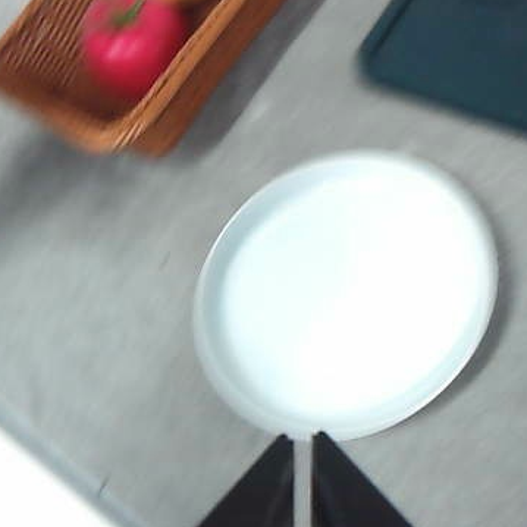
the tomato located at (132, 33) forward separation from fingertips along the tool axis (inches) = 16.1
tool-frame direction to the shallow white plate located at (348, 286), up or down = down
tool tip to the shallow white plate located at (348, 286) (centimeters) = 29.1
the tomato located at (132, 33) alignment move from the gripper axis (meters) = 0.119 left, 0.076 up
